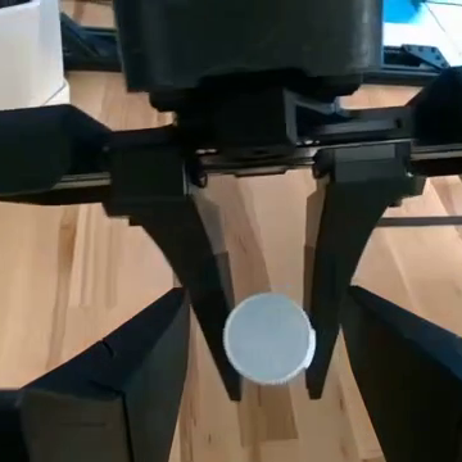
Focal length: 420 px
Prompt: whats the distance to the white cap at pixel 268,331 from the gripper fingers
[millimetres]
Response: 15 millimeters.

